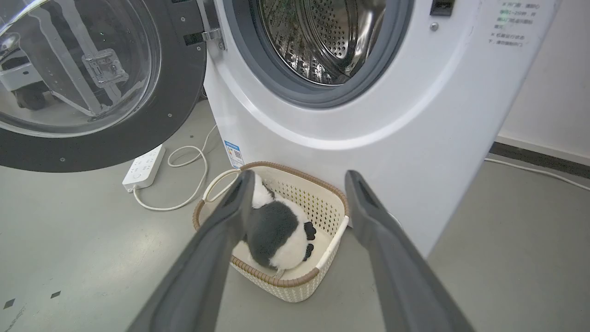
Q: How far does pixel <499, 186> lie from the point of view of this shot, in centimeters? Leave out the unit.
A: 64.1
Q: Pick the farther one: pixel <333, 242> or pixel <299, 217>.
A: pixel <299, 217>
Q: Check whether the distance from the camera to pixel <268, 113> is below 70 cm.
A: yes
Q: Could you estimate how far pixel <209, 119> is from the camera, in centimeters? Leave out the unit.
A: 115.3
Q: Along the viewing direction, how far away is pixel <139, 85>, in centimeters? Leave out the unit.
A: 43.2
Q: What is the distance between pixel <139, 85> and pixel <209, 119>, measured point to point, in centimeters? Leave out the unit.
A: 73.6
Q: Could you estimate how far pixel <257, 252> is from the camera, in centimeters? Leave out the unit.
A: 46.0
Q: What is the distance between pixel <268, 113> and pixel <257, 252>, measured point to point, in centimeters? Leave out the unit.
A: 30.5
